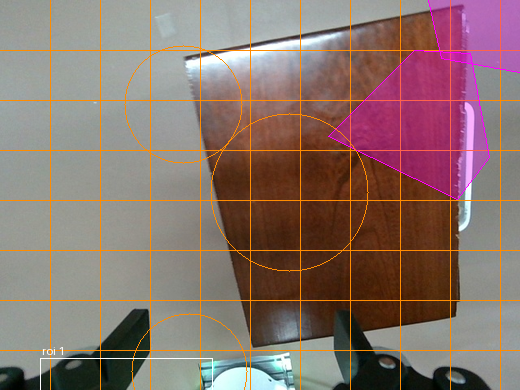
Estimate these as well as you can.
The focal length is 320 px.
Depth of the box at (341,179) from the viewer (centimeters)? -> 32.7 centimeters
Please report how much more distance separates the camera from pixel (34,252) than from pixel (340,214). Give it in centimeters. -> 24.4 centimeters
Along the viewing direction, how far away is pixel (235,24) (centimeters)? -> 46.6 centimeters
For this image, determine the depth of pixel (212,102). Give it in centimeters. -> 30.2 centimeters
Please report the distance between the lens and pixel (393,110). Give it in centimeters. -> 30.5 centimeters
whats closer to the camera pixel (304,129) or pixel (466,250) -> pixel (304,129)
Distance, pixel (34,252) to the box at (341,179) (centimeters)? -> 58.2 centimeters
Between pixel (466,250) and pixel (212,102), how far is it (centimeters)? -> 55.5 centimeters
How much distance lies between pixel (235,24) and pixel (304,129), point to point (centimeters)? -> 26.1 centimeters
